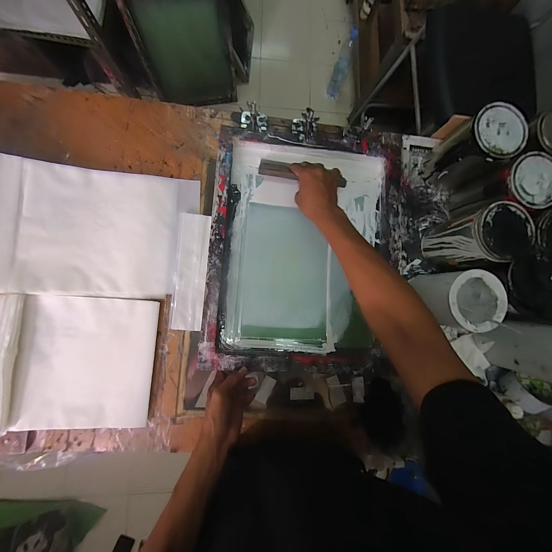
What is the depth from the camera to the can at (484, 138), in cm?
52.4
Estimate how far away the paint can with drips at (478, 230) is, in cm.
50.5
